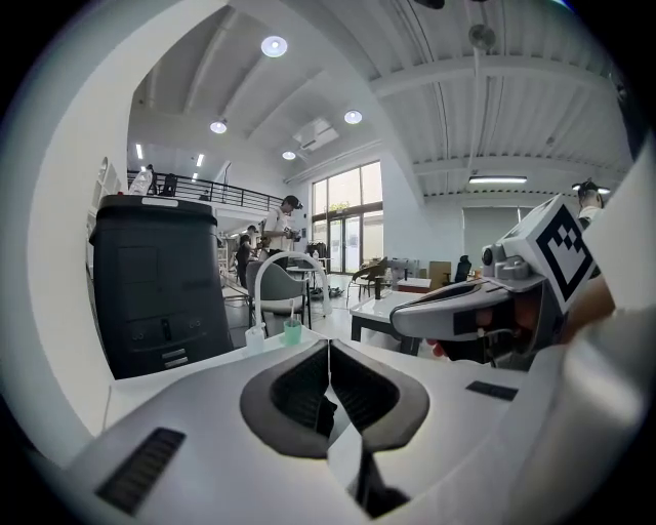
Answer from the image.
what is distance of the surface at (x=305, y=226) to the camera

Looks like 6042 millimeters.

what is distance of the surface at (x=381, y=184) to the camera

Looks like 4061 millimeters.

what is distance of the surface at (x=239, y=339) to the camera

Looks like 1382 millimeters.

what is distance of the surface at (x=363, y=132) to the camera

Looks like 3819 millimeters.

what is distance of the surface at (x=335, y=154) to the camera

Looks like 4478 millimeters.

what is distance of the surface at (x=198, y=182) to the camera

Looks like 3773 millimeters.

